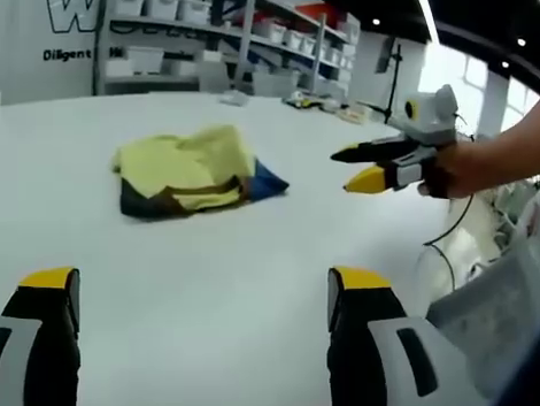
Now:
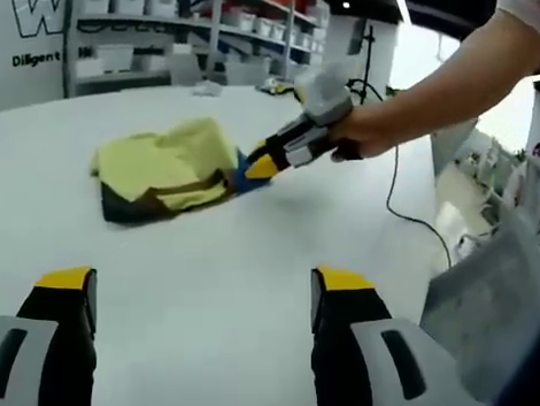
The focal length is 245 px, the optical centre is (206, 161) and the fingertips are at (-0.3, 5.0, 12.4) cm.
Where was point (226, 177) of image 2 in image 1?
[242, 184]
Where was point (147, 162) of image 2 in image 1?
[167, 163]
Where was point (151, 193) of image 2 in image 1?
[167, 192]
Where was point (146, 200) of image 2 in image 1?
[162, 198]
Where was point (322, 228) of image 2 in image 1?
[332, 239]
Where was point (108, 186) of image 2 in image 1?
[128, 183]
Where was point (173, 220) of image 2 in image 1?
[187, 219]
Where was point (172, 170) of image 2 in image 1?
[191, 173]
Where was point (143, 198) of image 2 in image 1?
[159, 196]
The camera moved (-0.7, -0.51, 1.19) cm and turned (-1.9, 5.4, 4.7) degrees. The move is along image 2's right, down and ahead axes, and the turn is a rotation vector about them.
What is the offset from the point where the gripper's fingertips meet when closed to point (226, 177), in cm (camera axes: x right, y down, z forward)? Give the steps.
Match in image 1: (242, 184)
Lens distortion: small
Corrected for the turn = (242, 184) rotated by (1.9, -5.4, -4.7) degrees = (220, 174)
Shift in x = 220 - 226 = -6 px, too small to triangulate
Estimated depth: about 36.3 cm
Right of the camera = (x - centre x) * depth / focal length = (226 - 206) * 36.3 / 245 = 3.0 cm
Down from the camera = (y - centre y) * depth / focal length = (177 - 161) * 36.3 / 245 = 2.4 cm
From the fingertips = (right, down, depth) - fingertips = (3.0, 2.4, 36.3) - (-0.3, 5.0, 12.4) = (3.3, -2.6, 23.9) cm
Between the fingers? no
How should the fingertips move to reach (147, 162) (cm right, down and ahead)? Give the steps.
Match in image 1: (167, 163)
Lens distortion: small
Corrected for the turn = (167, 163) rotated by (1.9, -5.4, -4.7) degrees = (143, 159)
Shift in x = 143 - 147 = -4 px, too small to triangulate
Estimated depth: about 37.0 cm
Right of the camera: about -9.1 cm
Down from the camera: about 0.2 cm
From the fingertips = (right, down, depth) - fingertips = (-9.1, 0.2, 37.0) - (-0.3, 5.0, 12.4) = (-8.8, -4.8, 24.6) cm
Between the fingers? no
